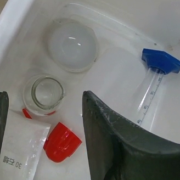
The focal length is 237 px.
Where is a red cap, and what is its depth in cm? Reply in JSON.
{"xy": [61, 142], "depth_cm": 26.1}
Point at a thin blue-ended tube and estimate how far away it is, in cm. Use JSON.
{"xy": [156, 77], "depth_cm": 30.9}
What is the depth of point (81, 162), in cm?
28.1
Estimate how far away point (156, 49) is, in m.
0.329
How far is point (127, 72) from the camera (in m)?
0.294
